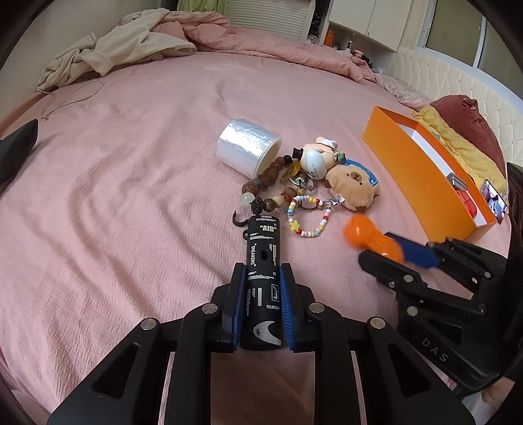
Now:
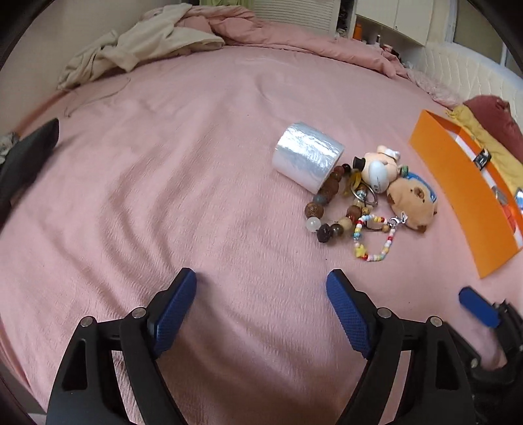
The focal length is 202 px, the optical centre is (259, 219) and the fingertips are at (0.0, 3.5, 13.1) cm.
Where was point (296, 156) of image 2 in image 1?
[235, 147]
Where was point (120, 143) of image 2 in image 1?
[92, 143]
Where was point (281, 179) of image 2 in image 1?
[225, 169]
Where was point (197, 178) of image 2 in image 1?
[154, 169]
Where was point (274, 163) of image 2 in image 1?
[217, 155]
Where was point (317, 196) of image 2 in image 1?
[254, 180]
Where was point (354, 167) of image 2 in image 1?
[293, 157]
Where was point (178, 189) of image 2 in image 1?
[138, 179]
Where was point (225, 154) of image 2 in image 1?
[179, 150]
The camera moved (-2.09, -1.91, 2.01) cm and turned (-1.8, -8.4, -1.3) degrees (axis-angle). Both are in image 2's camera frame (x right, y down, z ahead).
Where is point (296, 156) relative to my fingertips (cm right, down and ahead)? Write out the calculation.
Same point in image 1: (235, 147)
Lens distortion: too large to triangulate
Depth: about 13.0 cm
Right of the camera: about 2.5 cm
Down from the camera: about -4.2 cm
Offset = (right, down, depth) - fingertips = (2.5, -4.2, 13.0) - (0.0, 3.5, 13.1) = (2.5, -7.7, -0.1) cm
If I closed now, would that point be between the fingertips? no
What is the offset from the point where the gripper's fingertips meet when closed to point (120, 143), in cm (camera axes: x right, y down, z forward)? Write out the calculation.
Same point in image 1: (92, 143)
Lens distortion: too large to triangulate
Depth: about 17.3 cm
Right of the camera: about -15.4 cm
Down from the camera: about -8.4 cm
Offset = (right, down, depth) - fingertips = (-15.4, -8.4, 17.3) - (0.0, 3.5, 13.1) = (-15.4, -11.9, 4.2) cm
If I closed now, would that point be between the fingertips? no
